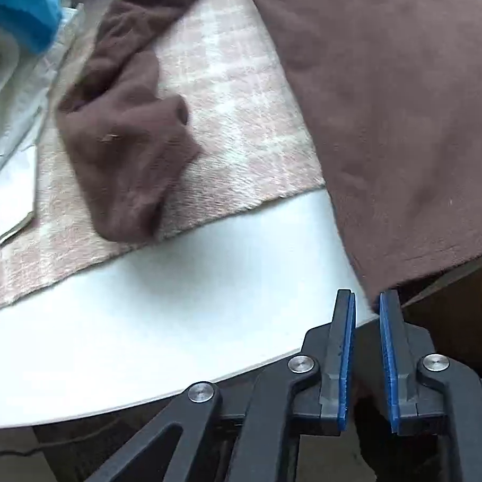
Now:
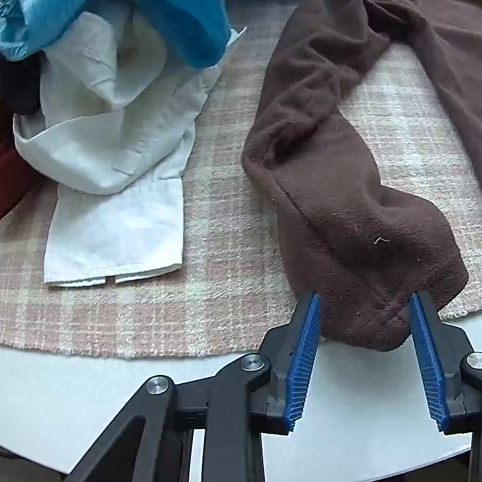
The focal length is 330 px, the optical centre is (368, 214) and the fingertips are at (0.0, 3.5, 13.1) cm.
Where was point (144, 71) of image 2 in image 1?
[6, 69]
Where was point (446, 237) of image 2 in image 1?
[167, 117]
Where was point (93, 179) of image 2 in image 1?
out of view
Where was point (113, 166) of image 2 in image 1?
out of view
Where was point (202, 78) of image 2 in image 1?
[48, 58]
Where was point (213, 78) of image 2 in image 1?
[59, 55]
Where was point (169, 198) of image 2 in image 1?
[26, 164]
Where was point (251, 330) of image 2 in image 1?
[78, 253]
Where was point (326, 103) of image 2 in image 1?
[129, 44]
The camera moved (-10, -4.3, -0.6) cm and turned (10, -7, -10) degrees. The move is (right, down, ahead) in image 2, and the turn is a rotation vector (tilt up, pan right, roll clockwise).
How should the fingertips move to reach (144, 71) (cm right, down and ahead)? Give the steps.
Match in image 1: (6, 69)
Lens distortion: too large to triangulate
Depth ~ 16.6 cm
Right of the camera ~ -14.8 cm
Down from the camera ~ -9.4 cm
Offset = (right, down, depth) - fingertips = (-14.8, -9.4, 16.6) - (0.0, 3.5, 13.1) = (-14.8, -12.9, 3.5) cm
Would closing now pinch that exact spot? no
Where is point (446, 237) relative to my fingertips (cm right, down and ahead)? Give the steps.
Match in image 1: (167, 117)
Lens distortion: too large to triangulate
Depth ~ 14.0 cm
Right of the camera = (x - centre x) * depth / focal length = (446 - 368) * 14.0 / 330 = 3.3 cm
Down from the camera = (y - centre y) * depth / focal length = (237 - 214) * 14.0 / 330 = 1.0 cm
Offset = (right, down, depth) - fingertips = (3.3, 1.0, 14.0) - (0.0, 3.5, 13.1) = (3.3, -2.5, 0.9) cm
Would closing now pinch that exact spot? no
